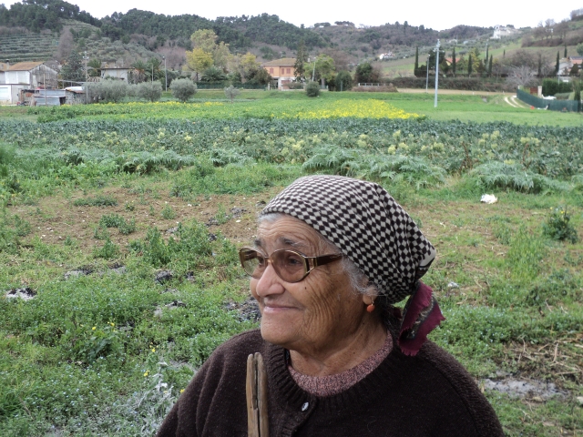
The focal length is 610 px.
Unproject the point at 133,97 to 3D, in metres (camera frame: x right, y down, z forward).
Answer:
(-15.39, -11.75, 59.50)

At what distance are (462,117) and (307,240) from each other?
37.0 m

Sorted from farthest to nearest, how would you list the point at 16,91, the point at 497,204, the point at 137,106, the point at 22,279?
the point at 16,91
the point at 137,106
the point at 497,204
the point at 22,279

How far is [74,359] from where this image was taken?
4246 millimetres

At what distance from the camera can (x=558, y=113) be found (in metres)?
45.4

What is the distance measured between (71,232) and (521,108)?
47.3 meters

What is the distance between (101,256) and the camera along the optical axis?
22.8 feet

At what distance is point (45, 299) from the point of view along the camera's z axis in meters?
5.16

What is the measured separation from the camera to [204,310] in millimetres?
5035

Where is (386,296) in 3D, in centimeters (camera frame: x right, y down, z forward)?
(26, 21, 166)

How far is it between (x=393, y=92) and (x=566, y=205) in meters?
62.3

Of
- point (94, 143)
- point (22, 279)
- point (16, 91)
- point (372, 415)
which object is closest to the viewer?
point (372, 415)

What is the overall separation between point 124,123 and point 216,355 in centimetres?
2732

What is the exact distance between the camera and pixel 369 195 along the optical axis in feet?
5.08

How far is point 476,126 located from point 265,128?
30.0ft

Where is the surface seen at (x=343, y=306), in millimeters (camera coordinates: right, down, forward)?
(143, 240, 1671)

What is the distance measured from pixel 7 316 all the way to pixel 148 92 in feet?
187

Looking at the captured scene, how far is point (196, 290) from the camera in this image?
18.7 ft

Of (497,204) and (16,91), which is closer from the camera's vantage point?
(497,204)

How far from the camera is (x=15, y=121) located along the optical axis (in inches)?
1299

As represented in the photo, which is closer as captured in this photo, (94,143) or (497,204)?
(497,204)

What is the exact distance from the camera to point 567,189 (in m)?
10.8

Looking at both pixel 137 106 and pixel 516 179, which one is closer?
pixel 516 179
